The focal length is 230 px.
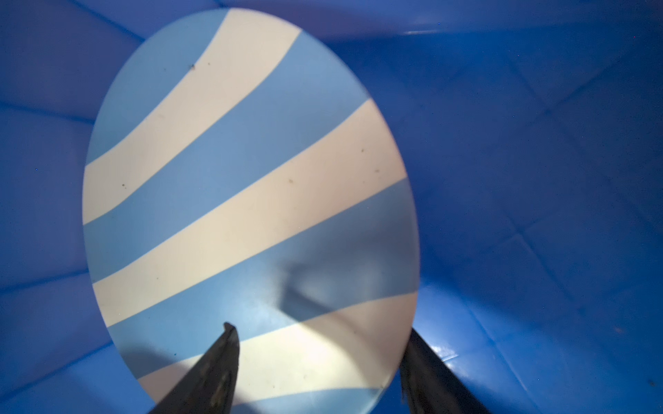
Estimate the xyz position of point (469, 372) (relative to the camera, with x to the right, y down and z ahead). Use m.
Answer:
(0.076, 0.078, 0.116)

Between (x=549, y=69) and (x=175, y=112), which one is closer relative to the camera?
(x=549, y=69)

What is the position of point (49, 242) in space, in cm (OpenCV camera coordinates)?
(-16.5, 2.1, 14.2)

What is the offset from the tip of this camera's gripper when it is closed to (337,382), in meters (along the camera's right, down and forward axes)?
(0.009, 0.020, 0.005)

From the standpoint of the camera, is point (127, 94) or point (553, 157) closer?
point (553, 157)

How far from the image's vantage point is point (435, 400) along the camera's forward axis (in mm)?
64

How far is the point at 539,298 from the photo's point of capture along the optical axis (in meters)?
0.103

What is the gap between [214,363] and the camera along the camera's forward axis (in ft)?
0.240

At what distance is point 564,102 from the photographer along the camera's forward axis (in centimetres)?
9.6

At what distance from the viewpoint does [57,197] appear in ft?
0.463

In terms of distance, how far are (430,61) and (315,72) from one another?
64 mm

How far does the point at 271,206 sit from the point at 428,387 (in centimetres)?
8.2

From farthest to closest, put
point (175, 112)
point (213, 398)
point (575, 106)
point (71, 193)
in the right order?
point (71, 193), point (175, 112), point (575, 106), point (213, 398)

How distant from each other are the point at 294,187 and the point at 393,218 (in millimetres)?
42

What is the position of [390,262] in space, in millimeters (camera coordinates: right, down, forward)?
(27, 20, 86)

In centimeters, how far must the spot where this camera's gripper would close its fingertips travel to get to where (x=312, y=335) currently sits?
1.0

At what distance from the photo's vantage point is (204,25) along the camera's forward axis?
0.104 metres

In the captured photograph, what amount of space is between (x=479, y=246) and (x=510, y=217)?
18 mm

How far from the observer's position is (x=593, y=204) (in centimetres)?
9.4

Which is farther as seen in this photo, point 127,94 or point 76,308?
point 76,308

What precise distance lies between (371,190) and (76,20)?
0.190 m

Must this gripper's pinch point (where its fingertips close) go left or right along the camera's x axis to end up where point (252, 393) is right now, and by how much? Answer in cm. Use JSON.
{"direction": "left", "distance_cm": 3.3}

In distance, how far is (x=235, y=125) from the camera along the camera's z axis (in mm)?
108

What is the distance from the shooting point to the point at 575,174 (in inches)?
3.77

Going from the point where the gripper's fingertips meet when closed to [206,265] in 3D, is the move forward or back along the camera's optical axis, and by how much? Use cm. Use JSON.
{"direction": "forward", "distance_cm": 2.9}

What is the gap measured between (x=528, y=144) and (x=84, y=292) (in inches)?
10.73

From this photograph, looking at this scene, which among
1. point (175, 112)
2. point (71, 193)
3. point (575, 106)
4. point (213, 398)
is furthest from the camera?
point (71, 193)
